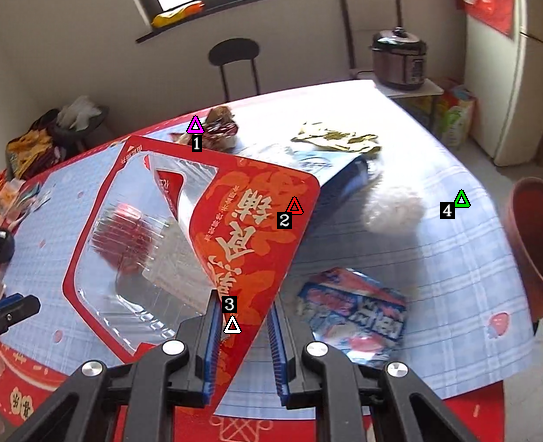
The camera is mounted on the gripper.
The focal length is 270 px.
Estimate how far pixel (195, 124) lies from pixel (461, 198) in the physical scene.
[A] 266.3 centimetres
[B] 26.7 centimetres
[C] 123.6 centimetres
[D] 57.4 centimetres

D

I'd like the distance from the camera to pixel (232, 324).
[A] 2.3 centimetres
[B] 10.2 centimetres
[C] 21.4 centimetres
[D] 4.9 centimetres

B

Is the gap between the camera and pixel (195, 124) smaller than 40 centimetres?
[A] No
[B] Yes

A

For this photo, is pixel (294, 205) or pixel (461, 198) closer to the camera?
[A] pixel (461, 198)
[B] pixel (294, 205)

B

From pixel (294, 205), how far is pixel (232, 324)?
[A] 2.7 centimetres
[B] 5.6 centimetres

B

